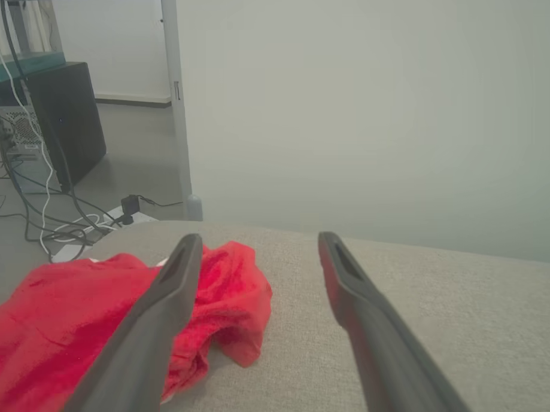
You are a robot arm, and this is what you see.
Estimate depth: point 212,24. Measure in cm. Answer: 53.2 cm
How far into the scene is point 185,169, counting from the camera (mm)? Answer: 680 mm
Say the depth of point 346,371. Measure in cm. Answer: 21.5 cm
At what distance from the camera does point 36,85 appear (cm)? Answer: 90.9 cm
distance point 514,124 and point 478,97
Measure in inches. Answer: 3.5 in
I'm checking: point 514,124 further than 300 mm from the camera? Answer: yes
